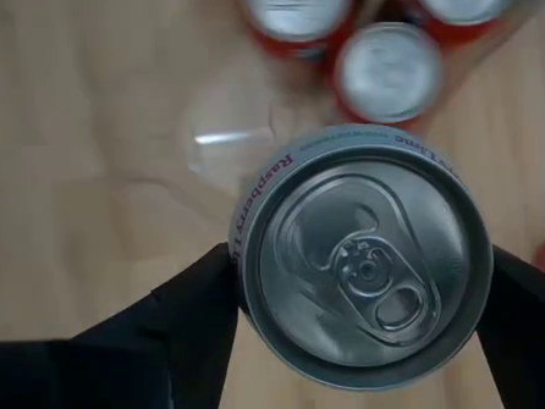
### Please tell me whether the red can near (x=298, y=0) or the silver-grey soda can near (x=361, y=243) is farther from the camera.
the red can

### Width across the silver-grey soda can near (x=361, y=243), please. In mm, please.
54 millimeters

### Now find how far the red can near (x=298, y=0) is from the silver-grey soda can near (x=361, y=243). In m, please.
0.166 meters

